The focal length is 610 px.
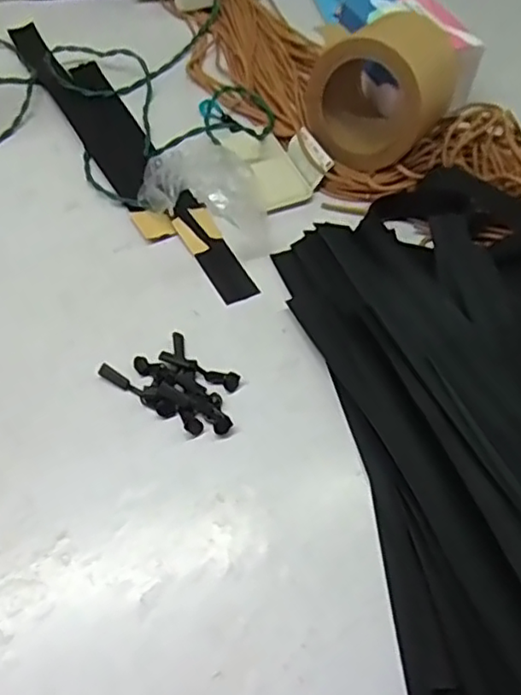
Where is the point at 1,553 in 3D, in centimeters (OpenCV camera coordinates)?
(-16.0, 12.7, 35.6)

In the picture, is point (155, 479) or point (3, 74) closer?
point (155, 479)

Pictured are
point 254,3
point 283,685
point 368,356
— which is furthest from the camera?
point 254,3

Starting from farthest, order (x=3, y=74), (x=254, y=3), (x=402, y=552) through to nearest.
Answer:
1. (x=254, y=3)
2. (x=3, y=74)
3. (x=402, y=552)

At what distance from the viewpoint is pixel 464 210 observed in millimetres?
522

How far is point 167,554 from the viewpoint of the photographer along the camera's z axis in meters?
0.367

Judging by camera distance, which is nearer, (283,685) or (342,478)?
(283,685)

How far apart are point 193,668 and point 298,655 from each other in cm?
6.1

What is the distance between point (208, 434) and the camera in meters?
0.415

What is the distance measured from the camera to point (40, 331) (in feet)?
1.518

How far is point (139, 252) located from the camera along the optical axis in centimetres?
50.7

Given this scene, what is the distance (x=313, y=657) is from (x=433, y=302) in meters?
0.268

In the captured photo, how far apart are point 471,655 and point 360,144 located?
0.425m

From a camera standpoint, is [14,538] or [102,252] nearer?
[14,538]

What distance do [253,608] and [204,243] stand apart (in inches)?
11.61

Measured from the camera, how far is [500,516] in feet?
1.246

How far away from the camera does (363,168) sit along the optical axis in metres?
0.571

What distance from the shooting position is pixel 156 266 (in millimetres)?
501

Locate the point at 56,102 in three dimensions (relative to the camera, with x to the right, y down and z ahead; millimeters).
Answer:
(-200, -237, 611)

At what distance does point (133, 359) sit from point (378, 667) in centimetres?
25.9

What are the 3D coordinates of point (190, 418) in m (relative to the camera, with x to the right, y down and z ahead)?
(-0.049, 0.050, 0.420)

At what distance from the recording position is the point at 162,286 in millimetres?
492

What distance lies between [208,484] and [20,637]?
0.145 metres
